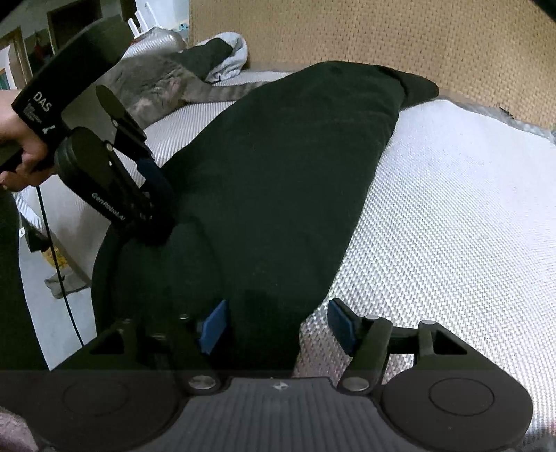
**Question:** How much farther off is the tan wall located at x=382, y=38 than the spot at x=228, y=233? Use inches.
**Answer:** 8.4 in

**Question:** Please identify which of the dark garment located at x=278, y=174 and the spot at x=436, y=324 is nearest the camera.
**Answer:** the spot at x=436, y=324

**Question:** distance from camera to the white mattress located at x=452, y=209? Use inches.
**Answer:** 8.0 in

**Question:** Tell which is farther away: the spot at x=472, y=353 or the spot at x=285, y=313.
**Answer:** the spot at x=285, y=313

